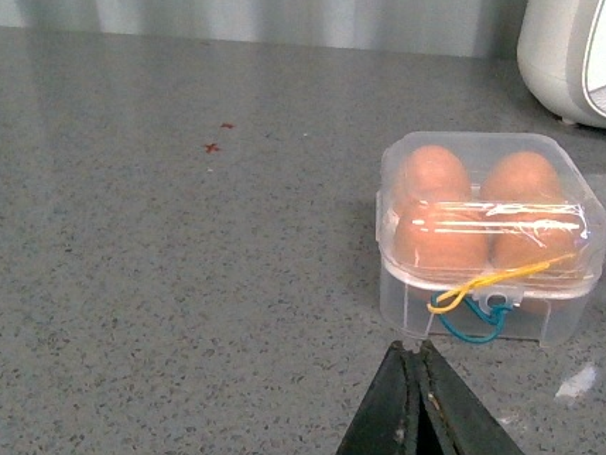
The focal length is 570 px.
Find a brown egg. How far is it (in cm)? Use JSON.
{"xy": [440, 238], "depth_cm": 24.1}
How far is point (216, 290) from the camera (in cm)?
28.2
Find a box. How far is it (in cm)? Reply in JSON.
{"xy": [492, 223], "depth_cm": 24.0}
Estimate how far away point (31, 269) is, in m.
0.289
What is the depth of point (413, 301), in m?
0.251
